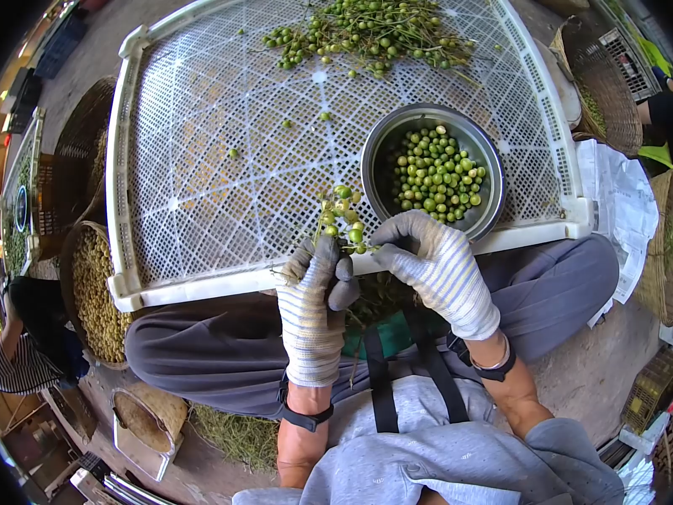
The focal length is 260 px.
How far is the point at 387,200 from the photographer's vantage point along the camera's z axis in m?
0.328

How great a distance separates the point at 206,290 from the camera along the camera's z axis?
0.318 m

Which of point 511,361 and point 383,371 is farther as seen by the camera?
point 383,371

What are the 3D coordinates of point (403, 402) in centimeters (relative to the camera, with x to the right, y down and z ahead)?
(9.2, 20.8, 30.7)

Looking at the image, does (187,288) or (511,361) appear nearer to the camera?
(511,361)

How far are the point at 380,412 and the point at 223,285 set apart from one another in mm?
275

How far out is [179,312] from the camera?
338mm

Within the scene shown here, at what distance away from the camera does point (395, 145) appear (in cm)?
32.2

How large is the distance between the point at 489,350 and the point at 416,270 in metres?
0.134

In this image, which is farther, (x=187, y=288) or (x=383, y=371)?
(x=383, y=371)

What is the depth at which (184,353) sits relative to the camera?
300 mm

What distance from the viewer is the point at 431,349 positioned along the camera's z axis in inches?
15.24

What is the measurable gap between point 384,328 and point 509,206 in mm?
341

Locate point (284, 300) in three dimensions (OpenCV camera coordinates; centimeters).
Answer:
(-5.0, 4.7, 24.5)

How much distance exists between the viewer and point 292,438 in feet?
0.885

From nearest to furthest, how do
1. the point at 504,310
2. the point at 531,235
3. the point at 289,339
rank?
the point at 289,339, the point at 531,235, the point at 504,310

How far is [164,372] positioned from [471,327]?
38.8cm

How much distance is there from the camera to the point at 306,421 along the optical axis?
257 mm

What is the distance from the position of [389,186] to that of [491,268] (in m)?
0.311

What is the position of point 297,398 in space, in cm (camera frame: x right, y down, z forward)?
(-4.6, 16.5, 25.9)

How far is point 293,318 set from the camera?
0.232 m

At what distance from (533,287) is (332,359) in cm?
31.4

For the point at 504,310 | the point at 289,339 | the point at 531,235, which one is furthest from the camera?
the point at 504,310
